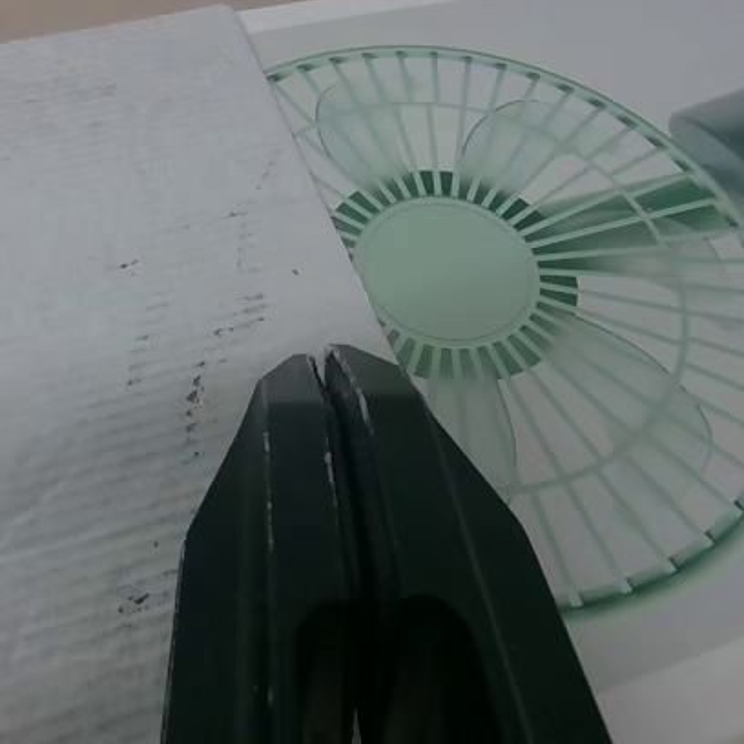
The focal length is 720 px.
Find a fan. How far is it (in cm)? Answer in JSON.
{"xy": [584, 310], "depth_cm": 11.5}
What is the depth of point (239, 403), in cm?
10.0
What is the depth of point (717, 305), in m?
0.115
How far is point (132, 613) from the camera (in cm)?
8.4
